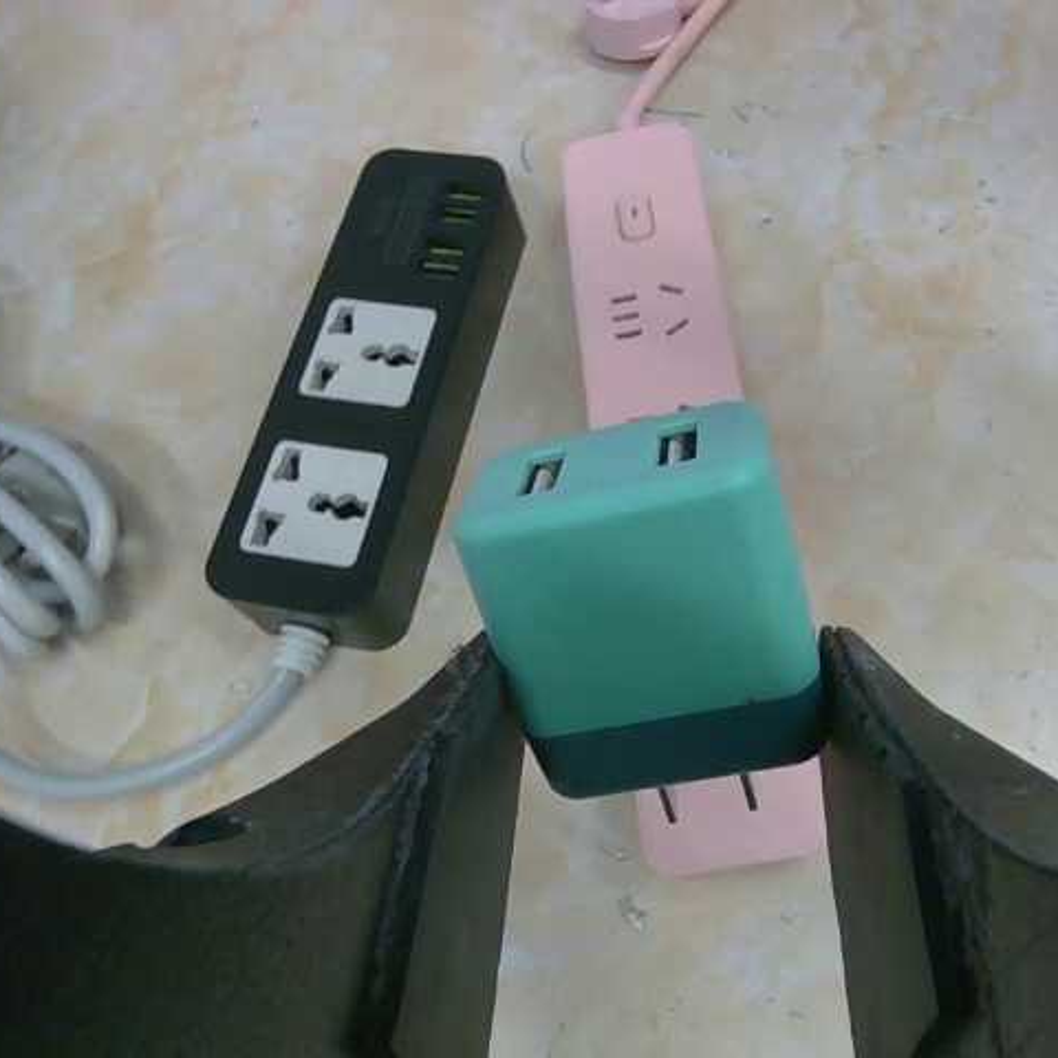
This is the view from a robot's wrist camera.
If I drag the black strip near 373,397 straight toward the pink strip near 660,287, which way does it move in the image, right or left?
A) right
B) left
A)

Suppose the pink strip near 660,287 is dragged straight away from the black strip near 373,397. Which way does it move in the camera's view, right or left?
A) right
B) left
A)

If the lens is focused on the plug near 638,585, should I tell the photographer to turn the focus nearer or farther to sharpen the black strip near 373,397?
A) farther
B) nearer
A)

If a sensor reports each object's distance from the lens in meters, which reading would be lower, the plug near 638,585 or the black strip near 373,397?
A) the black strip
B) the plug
B)

